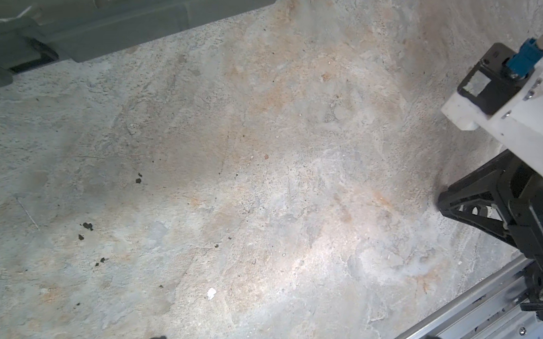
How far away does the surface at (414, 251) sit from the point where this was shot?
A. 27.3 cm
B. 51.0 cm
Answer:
A. 27.3 cm
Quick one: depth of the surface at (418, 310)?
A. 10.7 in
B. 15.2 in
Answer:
A. 10.7 in
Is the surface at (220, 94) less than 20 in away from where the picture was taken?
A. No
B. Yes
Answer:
B. Yes
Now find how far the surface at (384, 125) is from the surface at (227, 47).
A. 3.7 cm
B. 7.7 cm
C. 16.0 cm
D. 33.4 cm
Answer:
C. 16.0 cm
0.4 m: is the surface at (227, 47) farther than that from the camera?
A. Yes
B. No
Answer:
B. No
